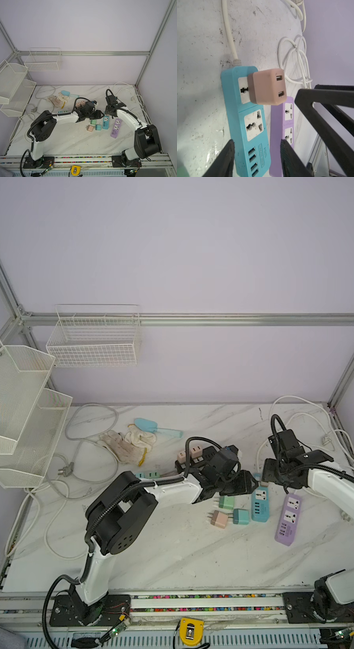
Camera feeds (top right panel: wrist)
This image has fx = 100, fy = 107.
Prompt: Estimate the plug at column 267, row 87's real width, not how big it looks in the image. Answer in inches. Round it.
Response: 2 in

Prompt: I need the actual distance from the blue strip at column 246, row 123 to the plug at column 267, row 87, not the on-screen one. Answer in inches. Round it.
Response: 2 in

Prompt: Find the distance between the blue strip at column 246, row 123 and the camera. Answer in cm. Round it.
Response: 14 cm

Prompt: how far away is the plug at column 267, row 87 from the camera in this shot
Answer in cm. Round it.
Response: 12 cm

